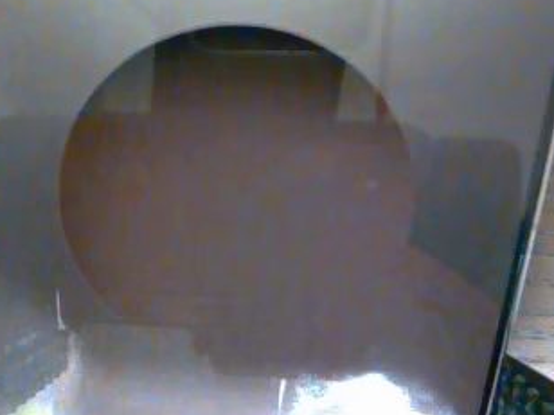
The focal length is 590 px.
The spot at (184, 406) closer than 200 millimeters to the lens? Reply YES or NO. YES
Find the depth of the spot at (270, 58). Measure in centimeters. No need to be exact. 8 centimeters
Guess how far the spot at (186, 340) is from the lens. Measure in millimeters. 93 millimeters
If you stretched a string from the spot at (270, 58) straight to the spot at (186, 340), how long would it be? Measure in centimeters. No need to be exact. 5 centimeters
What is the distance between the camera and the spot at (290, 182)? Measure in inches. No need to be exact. 3 inches
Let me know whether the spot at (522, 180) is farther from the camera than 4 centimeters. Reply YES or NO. YES
